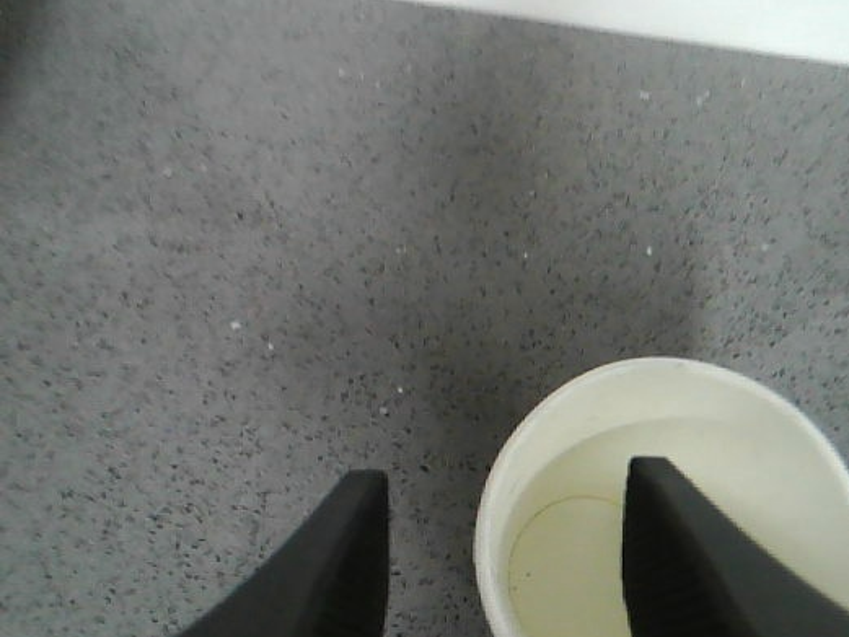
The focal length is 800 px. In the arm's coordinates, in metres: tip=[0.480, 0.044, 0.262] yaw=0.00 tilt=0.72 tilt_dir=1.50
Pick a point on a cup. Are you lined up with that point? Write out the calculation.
Cup: at (734, 447)
Going straight down, the gripper lands at: (481, 539)
Offset right in the image ≈ 0.065 m
Offset up in the image ≈ 0.025 m
Image right, in the arm's axes = (cos(yaw), sin(yaw)) = (cos(0.00), sin(0.00)) = (1.000, 0.000)
Image up, in the arm's axes = (-sin(yaw), cos(yaw)) = (0.000, 1.000)
Move = offset right × image right + offset up × image up = 0.065 × (1.000, 0.000) + 0.025 × (0.000, 1.000) = (0.065, 0.025) m
New position = tip + move = (0.480, 0.044) + (0.065, 0.025) = (0.545, 0.069) m
Length of the move = √(0.065² + 0.025²) = 0.070 m
Lined up (within 0.02 m)? 0.070 ≥ 0.02, so no
